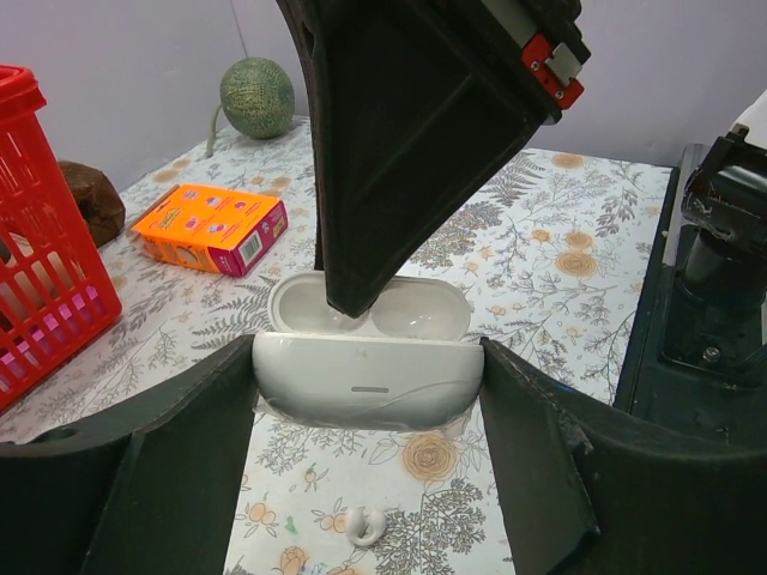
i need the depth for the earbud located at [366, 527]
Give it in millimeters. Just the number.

311

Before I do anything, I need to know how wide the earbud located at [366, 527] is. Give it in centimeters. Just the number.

2.6

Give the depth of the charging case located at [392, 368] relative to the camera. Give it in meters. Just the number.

0.126

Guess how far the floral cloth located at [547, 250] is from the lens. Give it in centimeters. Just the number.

49.8

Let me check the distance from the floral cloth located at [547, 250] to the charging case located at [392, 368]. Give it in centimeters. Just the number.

41.7

